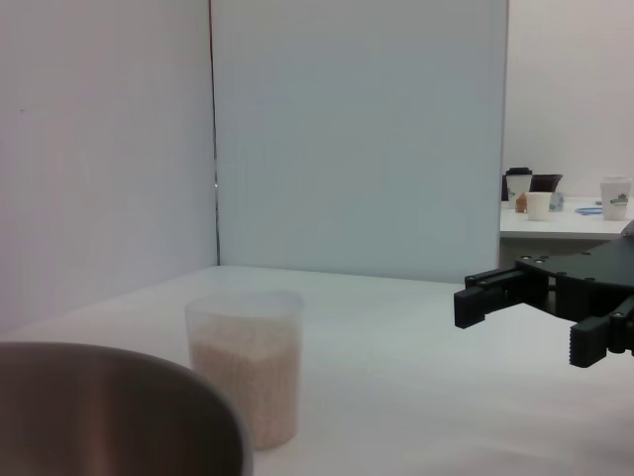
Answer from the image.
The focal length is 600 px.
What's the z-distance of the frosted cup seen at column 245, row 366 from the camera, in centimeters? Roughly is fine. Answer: Roughly 32 cm from the viewpoint.
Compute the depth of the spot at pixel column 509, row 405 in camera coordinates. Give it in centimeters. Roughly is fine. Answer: Its depth is about 40 cm.
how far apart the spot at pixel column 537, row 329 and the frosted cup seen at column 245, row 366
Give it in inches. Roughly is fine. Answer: 13 in or so.
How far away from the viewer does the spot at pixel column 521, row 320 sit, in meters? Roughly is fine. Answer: I'd say 0.59 m.
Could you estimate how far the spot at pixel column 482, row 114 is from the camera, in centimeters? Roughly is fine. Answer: The spot at pixel column 482, row 114 sits about 72 cm away.
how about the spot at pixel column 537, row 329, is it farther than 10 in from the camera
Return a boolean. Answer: true
